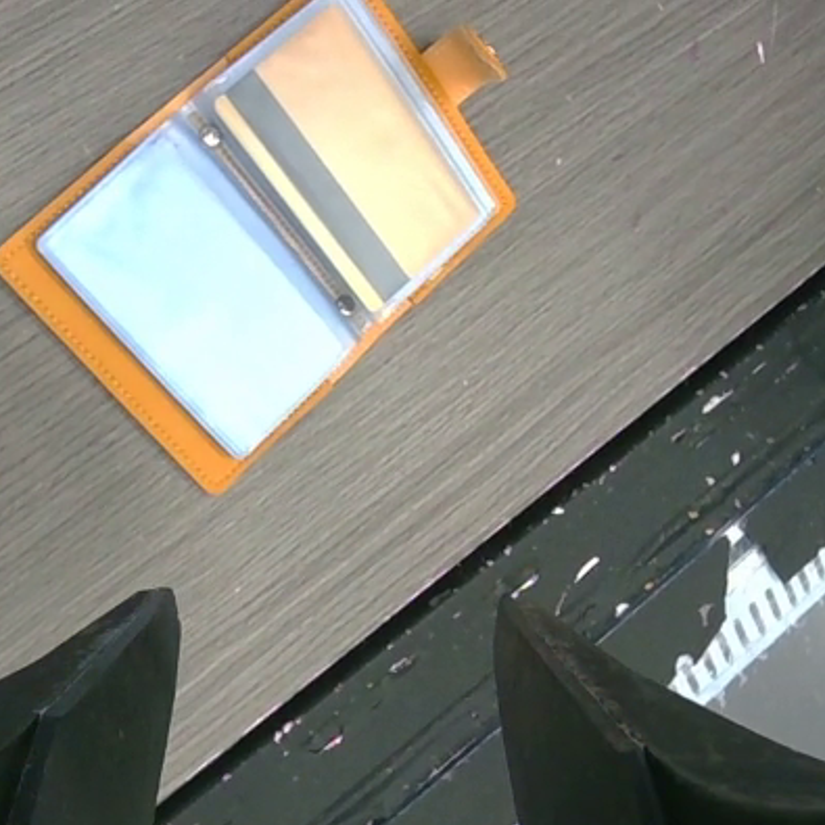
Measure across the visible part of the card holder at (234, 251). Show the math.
Real size ≈ 10.1 cm
Edges: (179, 94), (394, 319)
Apparent size = √((394 - 179)² + (319 - 94)²) = 311 px
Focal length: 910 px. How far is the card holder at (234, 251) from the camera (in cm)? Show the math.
Distance from the camera = focal length · real size / apparent size = 910 · 10.1 / 311 = 29.6 cm
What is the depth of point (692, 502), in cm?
39.6
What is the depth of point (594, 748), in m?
0.088
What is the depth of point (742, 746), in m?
0.083
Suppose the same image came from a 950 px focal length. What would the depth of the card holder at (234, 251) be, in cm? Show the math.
Distance from the camera = focal length · real size / apparent size = 950 · 10.1 / 311 = 30.9 cm
